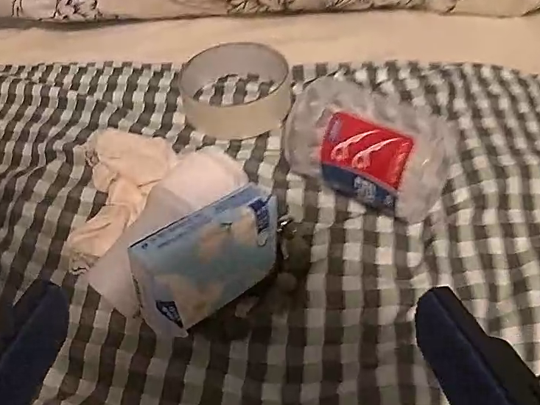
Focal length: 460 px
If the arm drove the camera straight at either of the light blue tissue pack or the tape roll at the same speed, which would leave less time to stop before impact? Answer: the light blue tissue pack
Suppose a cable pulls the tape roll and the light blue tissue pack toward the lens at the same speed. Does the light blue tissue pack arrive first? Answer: yes
